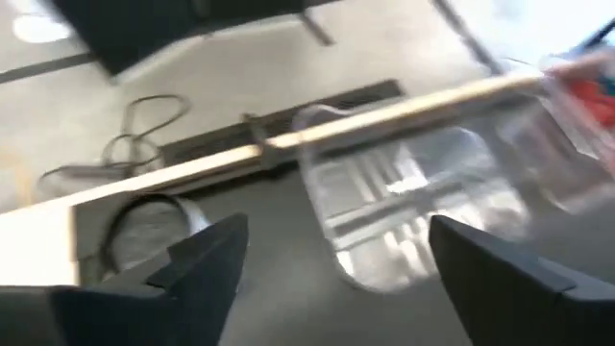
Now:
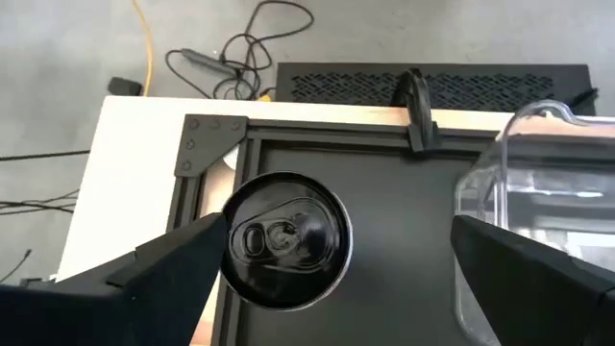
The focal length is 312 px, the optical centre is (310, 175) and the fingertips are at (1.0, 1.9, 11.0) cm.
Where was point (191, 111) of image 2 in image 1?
[74, 202]
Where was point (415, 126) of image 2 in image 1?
[263, 153]
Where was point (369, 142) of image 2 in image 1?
[237, 176]
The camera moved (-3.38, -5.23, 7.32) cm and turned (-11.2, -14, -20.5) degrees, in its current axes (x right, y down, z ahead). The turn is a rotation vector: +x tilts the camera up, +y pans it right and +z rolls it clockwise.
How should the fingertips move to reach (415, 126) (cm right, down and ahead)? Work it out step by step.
Match in image 1: (263, 153)
Lens distortion: small
Without the rotation = (263, 153) rotated by (11.2, 14, 20.5) degrees = (360, 89)
Parallax in x = 360 - 415 = -55 px
Pixels from centre = 360 - 310 = 50 px
Depth = (focal length * move right - pixels from centre * move ahead) / parallax = (312 * (-3.38) - 50 * 7.32) / (-55) = (-1054.56 - 366) / (-55) = -1420.56 / (-55) = 25.8 cm
Right of the camera = (x - centre x) * depth / focal length = (415 - 310) * 25.8 / 312 = 8.7 cm
Down from the camera = (y - centre y) * depth / focal length = (126 - 175) * 25.8 / 312 = -4.1 cm
From the fingertips = (right, down, depth) - fingertips = (8.7, -4.1, 25.8) - (1.0, 1.9, 11.0) = (7.7, -6.0, 14.8) cm
If I closed now, would that point be between the fingertips? no
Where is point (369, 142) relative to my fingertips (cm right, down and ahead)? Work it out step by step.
Match in image 1: (237, 176)
Lens distortion: small
Without the rotation = (237, 176) rotated by (11.2, 14, 20.5) degrees = (328, 104)
Parallax in x = 328 - 369 = -41 px
Pixels from centre = 328 - 310 = 18 px
Depth = (focal length * move right - pixels from centre * move ahead) / parallax = (312 * (-3.38) - 18 * 7.32) / (-41) = (-1054.56 - 131.76) / (-41) = -1186.32 / (-41) = 28.9 cm
Right of the camera = (x - centre x) * depth / focal length = (369 - 310) * 28.9 / 312 = 5.5 cm
Down from the camera = (y - centre y) * depth / focal length = (142 - 175) * 28.9 / 312 = -3.1 cm
From the fingertips = (right, down, depth) - fingertips = (5.5, -3.1, 28.9) - (1.0, 1.9, 11.0) = (4.5, -5.0, 17.9) cm
If I closed now, would that point be between the fingertips? no
